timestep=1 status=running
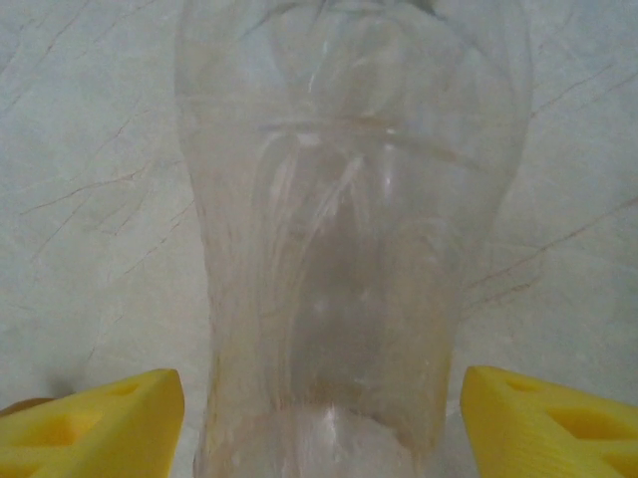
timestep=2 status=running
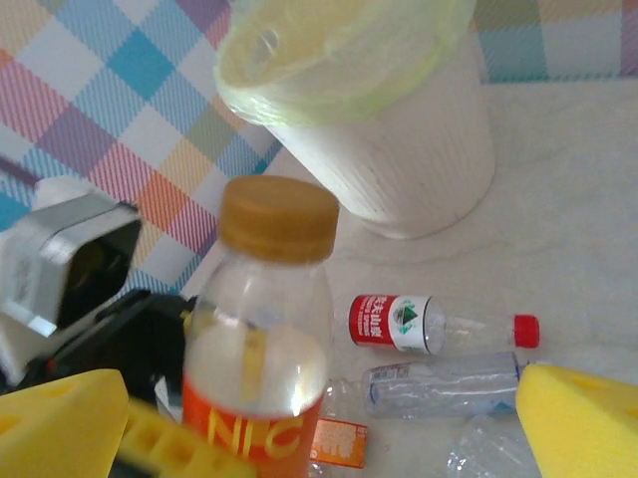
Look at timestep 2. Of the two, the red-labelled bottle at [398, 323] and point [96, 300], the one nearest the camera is point [96, 300].
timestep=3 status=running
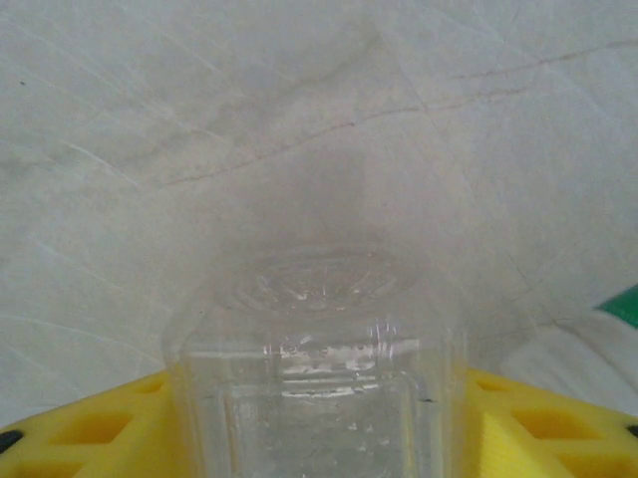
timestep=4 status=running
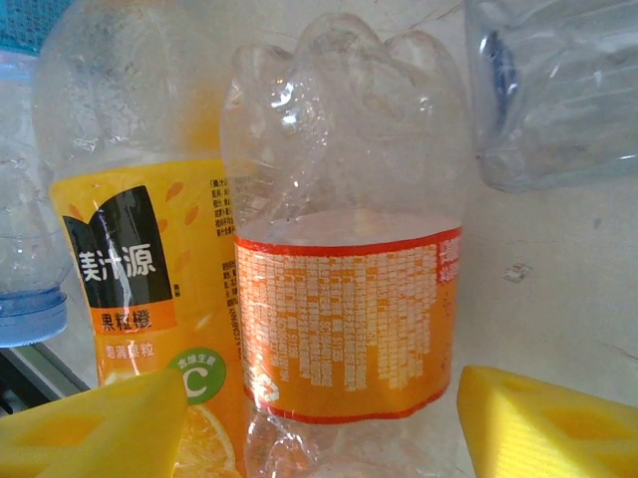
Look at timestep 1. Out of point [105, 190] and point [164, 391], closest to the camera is point [164, 391].
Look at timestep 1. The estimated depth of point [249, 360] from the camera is 13.3 cm.
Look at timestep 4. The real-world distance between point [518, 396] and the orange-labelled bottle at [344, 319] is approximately 3.6 cm.
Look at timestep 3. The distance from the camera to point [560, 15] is 11.6 cm.
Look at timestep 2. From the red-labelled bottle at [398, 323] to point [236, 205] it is 33.3 cm.
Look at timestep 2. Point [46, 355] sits 16.9 cm from the camera.
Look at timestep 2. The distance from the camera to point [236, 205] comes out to 12.3 cm.
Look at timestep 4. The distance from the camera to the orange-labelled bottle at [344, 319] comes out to 8.1 cm.
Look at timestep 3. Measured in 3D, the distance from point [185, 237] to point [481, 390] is 9.5 cm.
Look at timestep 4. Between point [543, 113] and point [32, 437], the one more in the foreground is point [32, 437].
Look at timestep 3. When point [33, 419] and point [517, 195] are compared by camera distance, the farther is point [517, 195].
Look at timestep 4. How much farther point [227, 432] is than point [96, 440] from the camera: 4.8 cm.
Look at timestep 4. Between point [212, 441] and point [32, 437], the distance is 5.2 cm.
